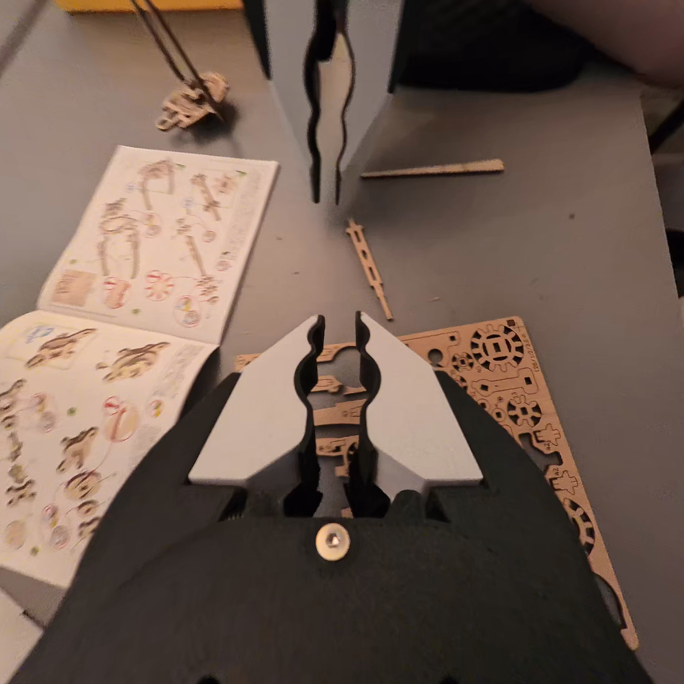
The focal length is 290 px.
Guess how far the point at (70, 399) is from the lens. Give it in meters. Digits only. 0.169
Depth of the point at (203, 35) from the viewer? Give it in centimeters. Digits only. 27.9
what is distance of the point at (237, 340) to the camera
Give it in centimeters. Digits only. 19.1
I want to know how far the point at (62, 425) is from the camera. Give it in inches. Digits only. 6.6
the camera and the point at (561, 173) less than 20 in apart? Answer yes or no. Yes
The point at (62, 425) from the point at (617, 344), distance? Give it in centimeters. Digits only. 33.2
